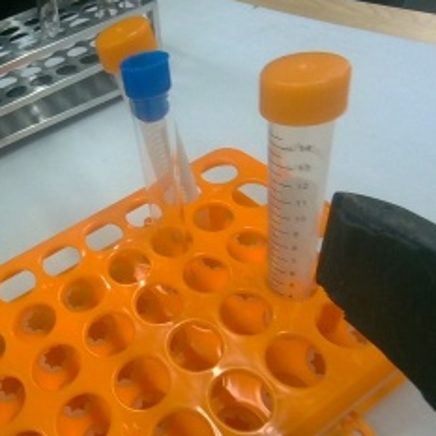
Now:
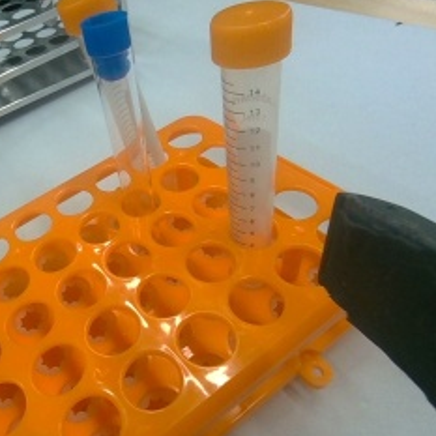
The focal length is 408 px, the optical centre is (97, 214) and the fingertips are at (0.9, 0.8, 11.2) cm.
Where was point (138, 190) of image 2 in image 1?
[169, 227]
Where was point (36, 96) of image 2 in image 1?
[66, 115]
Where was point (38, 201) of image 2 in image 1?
[66, 232]
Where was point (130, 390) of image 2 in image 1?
out of view
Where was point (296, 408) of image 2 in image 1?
out of view
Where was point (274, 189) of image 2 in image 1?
[318, 242]
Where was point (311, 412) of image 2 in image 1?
out of view
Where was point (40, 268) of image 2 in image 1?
[66, 306]
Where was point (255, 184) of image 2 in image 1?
[298, 237]
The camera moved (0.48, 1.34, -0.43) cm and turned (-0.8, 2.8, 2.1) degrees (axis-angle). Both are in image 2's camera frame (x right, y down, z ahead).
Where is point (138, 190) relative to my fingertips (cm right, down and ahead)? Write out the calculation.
Same point in image 1: (169, 227)
Lens distortion: small
Without the rotation = (169, 227) rotated by (0.8, -2.8, -2.1) degrees = (149, 219)
Parallax in y = 219 - 190 = 29 px
Pixels from centre = 219 - 214 = 5 px
Depth = (focal length * move down - pixels from centre * move ahead) / parallax = (408 * 1.34 - 5 * (-0.43)) / 29 = (546.72 - (-2.15)) / 29 = 548.87 / 29 = 18.9 cm
Right of the camera = (x - centre x) * depth / focal length = (138 - 97) * 18.9 / 408 = 1.9 cm
Down from the camera = (y - centre y) * depth / focal length = (190 - 214) * 18.9 / 408 = -1.1 cm
From the fingertips = (right, down, depth) - fingertips = (1.9, -1.1, 18.9) - (0.9, 0.8, 11.2) = (1.0, -1.9, 7.7) cm
Would the fingertips close on that exact spot? no
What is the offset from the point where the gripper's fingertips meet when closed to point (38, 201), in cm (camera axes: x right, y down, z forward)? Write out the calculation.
Same point in image 1: (66, 232)
Lens distortion: small
Without the rotation = (66, 232) rotated by (0.8, -2.8, -2.1) degrees = (46, 228)
Parallax in y = 228 - 201 = 27 px
Pixels from centre = 228 - 214 = 14 px
Depth = (focal length * move down - pixels from centre * move ahead) / parallax = (408 * 1.34 - 14 * (-0.43)) / 27 = (546.72 - (-6.02)) / 27 = 552.74 / 27 = 20.5 cm
Right of the camera = (x - centre x) * depth / focal length = (38 - 97) * 20.5 / 408 = -3.0 cm
Down from the camera = (y - centre y) * depth / focal length = (201 - 214) * 20.5 / 408 = -0.7 cm
From the fingertips = (right, down, depth) - fingertips = (-3.0, -0.7, 20.5) - (0.9, 0.8, 11.2) = (-3.9, -1.5, 9.3) cm
Would the fingertips close on that exact spot? no
